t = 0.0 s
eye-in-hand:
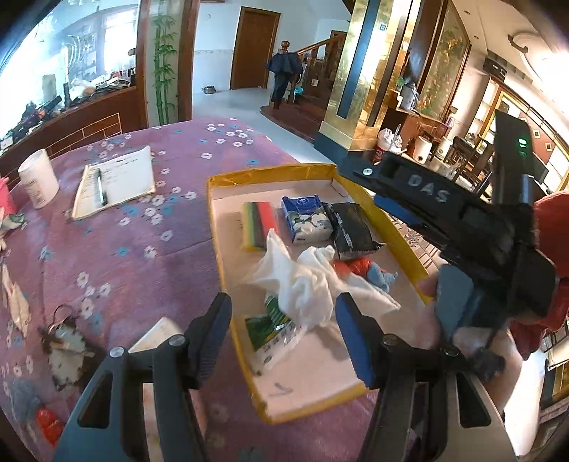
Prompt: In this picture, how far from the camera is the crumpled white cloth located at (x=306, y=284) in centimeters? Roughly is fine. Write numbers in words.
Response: twenty centimetres

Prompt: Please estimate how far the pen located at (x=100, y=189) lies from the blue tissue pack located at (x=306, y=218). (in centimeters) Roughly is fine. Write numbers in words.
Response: thirty-eight centimetres

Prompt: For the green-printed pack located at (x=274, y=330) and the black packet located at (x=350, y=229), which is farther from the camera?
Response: the black packet

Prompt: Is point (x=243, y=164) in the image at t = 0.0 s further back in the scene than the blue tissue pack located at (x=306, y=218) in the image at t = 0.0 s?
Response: yes

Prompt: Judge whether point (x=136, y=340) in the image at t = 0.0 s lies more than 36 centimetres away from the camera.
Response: no

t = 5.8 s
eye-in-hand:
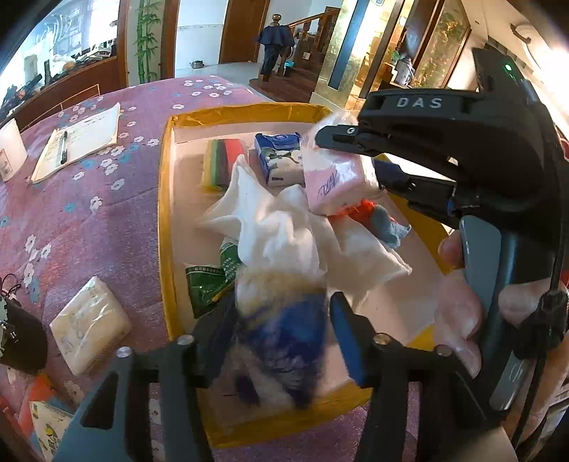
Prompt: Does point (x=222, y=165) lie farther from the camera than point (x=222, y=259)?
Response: yes

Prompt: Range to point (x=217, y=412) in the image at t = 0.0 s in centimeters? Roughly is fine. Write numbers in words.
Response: fifteen centimetres

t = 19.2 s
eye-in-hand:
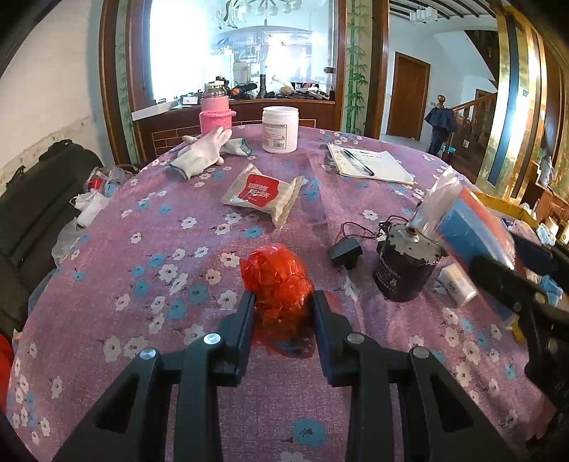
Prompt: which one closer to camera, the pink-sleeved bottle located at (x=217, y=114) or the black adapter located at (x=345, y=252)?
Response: the black adapter

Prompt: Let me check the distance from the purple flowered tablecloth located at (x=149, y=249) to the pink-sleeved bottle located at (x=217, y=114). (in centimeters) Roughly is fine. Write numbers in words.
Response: thirty-six centimetres

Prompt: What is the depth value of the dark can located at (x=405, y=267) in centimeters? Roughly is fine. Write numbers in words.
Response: sixteen centimetres

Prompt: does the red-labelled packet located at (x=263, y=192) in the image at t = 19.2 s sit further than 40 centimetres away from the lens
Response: no

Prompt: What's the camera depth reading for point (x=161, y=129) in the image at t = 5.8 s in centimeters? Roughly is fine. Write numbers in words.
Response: twenty-seven centimetres

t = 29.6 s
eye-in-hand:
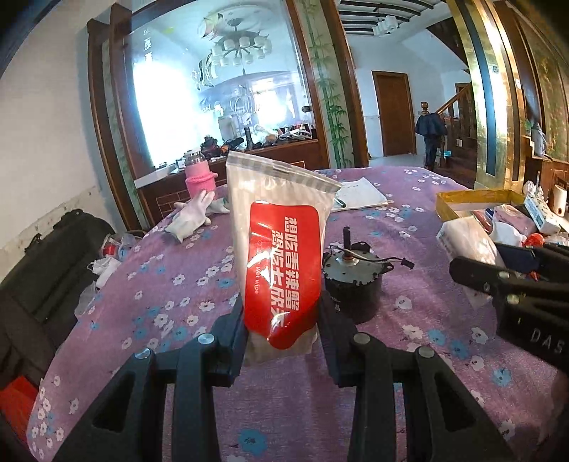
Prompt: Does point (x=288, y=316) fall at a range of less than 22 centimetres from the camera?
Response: yes

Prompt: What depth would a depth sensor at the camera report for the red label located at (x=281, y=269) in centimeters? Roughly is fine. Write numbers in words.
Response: eleven centimetres

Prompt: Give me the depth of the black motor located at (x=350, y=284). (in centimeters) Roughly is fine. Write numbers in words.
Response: eighteen centimetres

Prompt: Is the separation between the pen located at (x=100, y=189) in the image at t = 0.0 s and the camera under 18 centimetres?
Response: no

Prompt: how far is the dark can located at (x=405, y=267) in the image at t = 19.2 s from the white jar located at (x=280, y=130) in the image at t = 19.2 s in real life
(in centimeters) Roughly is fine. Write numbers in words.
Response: forty-one centimetres

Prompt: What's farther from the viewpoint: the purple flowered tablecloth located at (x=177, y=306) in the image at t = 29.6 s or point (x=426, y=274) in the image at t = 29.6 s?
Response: the purple flowered tablecloth located at (x=177, y=306) in the image at t = 29.6 s

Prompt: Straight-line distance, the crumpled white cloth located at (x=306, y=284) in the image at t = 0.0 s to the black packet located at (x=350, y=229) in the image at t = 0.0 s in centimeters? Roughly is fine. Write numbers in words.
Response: eleven centimetres

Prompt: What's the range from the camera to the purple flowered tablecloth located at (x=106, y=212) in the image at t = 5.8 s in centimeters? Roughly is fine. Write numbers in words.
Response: sixteen centimetres

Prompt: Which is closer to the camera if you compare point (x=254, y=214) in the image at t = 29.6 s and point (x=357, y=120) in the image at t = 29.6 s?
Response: point (x=254, y=214) in the image at t = 29.6 s

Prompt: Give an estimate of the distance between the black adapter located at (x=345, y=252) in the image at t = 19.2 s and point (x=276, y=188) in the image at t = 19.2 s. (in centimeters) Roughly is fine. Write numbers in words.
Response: eleven centimetres

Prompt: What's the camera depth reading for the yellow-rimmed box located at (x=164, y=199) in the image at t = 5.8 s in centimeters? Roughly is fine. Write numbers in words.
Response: fifteen centimetres

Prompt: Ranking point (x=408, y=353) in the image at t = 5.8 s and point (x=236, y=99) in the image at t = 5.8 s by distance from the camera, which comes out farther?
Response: point (x=236, y=99) in the image at t = 5.8 s

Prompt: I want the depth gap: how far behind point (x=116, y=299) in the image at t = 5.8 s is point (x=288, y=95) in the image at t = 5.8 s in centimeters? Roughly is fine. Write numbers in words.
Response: two hundred fourteen centimetres

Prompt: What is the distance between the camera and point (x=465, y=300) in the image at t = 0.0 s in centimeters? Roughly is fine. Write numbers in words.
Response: nine centimetres

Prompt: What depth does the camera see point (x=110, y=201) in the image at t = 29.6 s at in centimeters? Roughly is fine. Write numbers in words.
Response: one hundred thirty-three centimetres

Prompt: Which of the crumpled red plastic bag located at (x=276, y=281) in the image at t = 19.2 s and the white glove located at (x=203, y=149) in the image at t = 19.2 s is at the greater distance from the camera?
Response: the white glove

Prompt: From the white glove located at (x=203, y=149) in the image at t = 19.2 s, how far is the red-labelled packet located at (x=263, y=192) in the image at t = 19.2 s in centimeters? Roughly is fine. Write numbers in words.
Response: twenty-two centimetres

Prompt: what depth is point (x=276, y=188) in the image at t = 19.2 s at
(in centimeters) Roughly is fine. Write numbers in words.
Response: twenty-six centimetres

